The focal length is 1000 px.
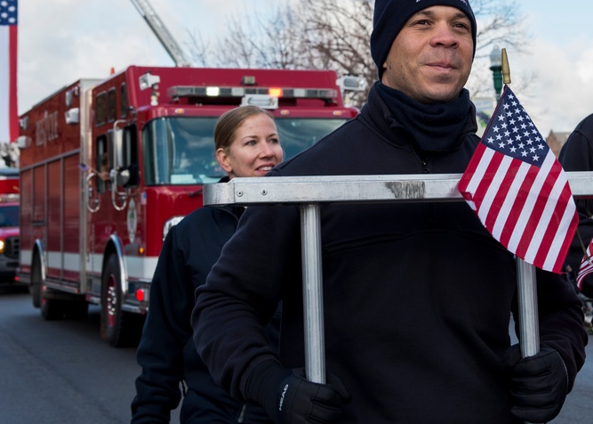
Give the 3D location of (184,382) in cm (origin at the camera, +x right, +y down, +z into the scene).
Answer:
(-42, 63, 376)

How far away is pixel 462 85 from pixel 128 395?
285 inches

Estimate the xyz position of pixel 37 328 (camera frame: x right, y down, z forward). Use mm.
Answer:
(-3900, 1748, 15135)

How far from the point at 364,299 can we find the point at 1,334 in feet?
43.6

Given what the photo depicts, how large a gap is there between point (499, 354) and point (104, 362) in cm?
941

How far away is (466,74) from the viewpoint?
236cm

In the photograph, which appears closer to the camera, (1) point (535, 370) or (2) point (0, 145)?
(1) point (535, 370)

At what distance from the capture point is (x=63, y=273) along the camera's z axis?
1425cm

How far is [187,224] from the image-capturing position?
363cm

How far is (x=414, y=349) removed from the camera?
83.6 inches

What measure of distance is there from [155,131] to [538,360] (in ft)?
28.8

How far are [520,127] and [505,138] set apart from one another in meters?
0.06

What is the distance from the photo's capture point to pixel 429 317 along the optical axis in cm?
213

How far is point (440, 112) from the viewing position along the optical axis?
2270mm

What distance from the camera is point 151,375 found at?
355 centimetres

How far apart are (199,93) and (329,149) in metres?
8.60

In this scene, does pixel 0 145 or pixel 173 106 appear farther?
pixel 0 145

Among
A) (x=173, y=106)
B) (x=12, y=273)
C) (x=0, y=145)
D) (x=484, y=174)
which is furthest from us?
(x=0, y=145)

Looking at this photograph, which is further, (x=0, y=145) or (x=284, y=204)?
(x=0, y=145)

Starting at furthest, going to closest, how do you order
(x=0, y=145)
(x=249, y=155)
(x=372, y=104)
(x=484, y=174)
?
(x=0, y=145)
(x=249, y=155)
(x=372, y=104)
(x=484, y=174)

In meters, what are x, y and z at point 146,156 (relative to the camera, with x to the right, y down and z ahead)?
(-1.60, -0.59, 10.63)

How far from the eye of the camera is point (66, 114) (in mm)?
13559

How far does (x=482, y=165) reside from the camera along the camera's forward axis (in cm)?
198
